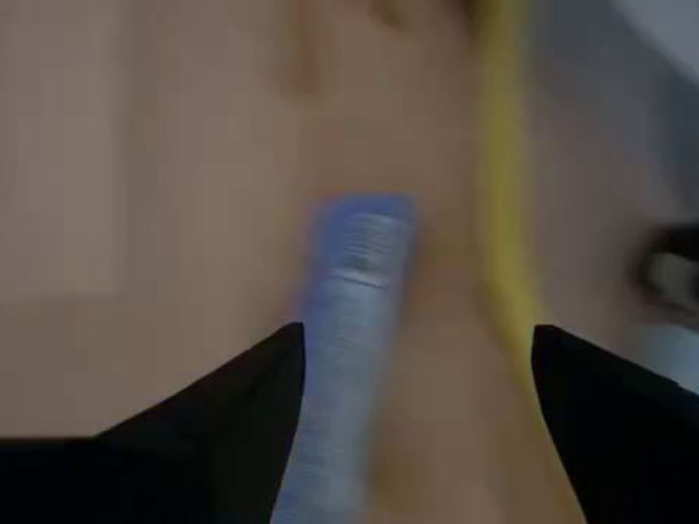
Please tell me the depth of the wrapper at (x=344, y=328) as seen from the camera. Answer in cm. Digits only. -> 16.6
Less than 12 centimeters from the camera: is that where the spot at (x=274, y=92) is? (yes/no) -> No.
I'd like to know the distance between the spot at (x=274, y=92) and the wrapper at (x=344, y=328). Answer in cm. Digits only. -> 10.8
